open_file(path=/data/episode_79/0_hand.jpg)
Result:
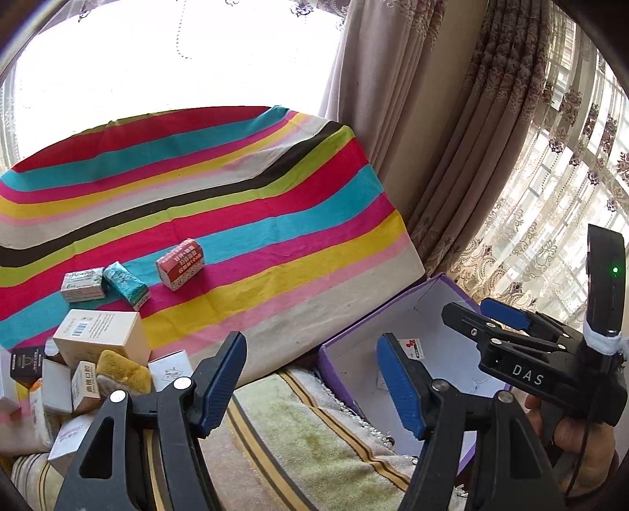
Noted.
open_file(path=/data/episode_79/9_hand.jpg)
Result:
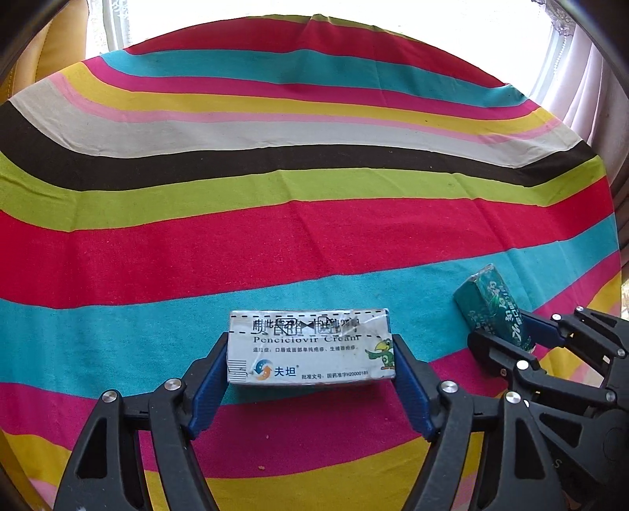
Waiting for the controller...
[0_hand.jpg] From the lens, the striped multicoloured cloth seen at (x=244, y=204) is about 16.8 inches away.
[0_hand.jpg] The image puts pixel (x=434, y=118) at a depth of 26.4 inches.
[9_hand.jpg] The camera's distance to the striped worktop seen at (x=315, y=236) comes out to 6.3 inches.
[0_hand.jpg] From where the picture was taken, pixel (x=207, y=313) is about 10.3 inches away.
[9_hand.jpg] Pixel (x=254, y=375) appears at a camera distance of 3.6 inches.
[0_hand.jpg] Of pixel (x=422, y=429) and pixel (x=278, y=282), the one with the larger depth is pixel (x=278, y=282).
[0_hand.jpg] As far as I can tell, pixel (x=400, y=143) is 26.5 inches from the camera.
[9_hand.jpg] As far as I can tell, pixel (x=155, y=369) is 4.3 inches from the camera.
